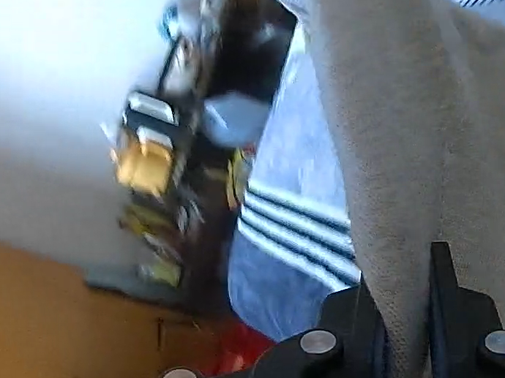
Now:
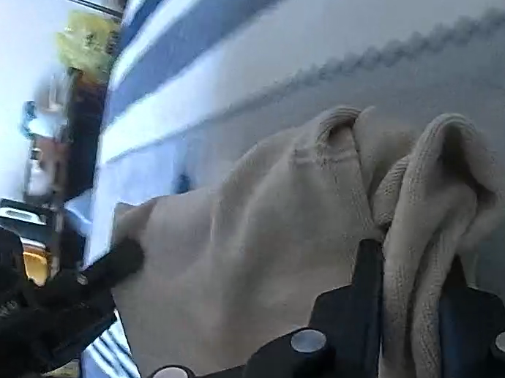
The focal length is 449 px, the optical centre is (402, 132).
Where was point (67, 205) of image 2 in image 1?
[207, 106]
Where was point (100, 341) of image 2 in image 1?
[271, 212]
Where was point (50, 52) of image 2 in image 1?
out of view
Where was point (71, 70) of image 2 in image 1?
out of view
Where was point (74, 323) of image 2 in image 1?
moved
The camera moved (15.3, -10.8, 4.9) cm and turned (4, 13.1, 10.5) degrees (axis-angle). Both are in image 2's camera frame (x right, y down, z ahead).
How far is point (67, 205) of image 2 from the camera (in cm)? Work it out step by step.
Same point in image 1: (207, 106)
Lens distortion: too large to triangulate
Depth ≈ 118.1 cm
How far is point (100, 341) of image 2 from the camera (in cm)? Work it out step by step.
Same point in image 1: (271, 212)
Lens distortion: too large to triangulate
Depth ≈ 49.7 cm
